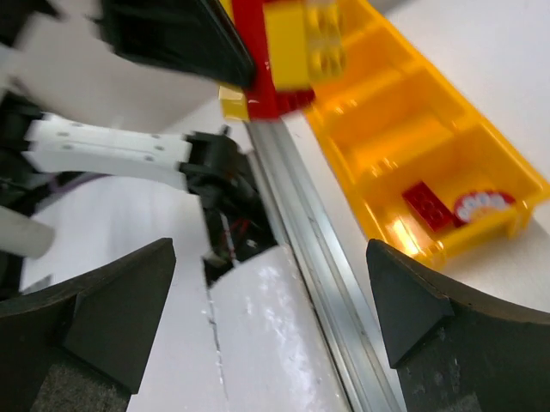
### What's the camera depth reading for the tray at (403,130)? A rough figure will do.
0.50m.

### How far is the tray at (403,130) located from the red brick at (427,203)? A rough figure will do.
0.14m.

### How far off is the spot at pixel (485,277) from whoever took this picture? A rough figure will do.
0.37m.

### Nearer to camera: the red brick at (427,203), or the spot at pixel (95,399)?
The spot at pixel (95,399).

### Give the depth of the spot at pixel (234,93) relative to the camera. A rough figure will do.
0.17m.

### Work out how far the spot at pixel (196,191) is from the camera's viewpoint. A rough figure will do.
0.46m.

